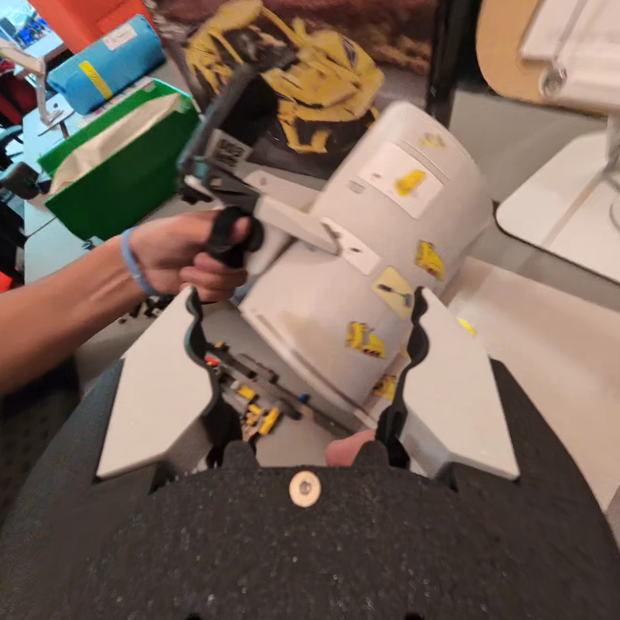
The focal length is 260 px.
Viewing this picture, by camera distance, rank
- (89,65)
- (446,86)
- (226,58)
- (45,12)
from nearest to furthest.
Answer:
1. (446,86)
2. (226,58)
3. (89,65)
4. (45,12)

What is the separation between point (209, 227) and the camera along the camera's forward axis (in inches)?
8.39

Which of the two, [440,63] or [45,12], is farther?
[45,12]

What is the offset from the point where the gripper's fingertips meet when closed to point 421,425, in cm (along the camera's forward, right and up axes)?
(-8.8, 2.8, -4.4)

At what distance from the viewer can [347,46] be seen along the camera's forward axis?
231 millimetres

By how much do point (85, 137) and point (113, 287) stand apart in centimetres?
45.9

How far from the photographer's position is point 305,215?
179mm

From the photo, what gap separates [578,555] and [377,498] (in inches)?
1.35

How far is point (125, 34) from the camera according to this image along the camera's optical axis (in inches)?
33.12

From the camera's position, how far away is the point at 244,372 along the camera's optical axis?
26.7cm

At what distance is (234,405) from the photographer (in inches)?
10.26

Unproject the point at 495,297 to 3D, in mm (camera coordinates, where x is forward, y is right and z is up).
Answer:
(232, 166, 11)

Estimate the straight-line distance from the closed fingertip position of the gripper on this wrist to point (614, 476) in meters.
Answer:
0.23

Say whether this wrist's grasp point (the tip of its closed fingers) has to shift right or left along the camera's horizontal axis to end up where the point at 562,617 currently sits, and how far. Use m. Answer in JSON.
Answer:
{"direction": "right", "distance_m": 0.038}

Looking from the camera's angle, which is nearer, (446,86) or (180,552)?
(180,552)

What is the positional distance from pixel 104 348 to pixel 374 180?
1.325ft

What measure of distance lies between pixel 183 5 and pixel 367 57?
0.24m

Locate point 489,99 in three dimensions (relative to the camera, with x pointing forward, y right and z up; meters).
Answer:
(0.361, 0.249, 0.293)

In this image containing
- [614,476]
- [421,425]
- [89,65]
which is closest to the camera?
[421,425]

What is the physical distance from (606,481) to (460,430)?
19.4cm

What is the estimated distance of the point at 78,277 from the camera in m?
0.27

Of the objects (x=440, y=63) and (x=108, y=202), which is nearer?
(x=440, y=63)

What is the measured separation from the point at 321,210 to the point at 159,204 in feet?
1.43

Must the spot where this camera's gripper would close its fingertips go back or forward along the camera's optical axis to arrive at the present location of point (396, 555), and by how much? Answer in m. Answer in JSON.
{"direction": "back", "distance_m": 0.111}

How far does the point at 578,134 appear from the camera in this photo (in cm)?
29.3

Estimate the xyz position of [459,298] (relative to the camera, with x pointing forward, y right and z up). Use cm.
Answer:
(24.1, 13.9, 1.1)

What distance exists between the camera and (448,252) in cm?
19.4
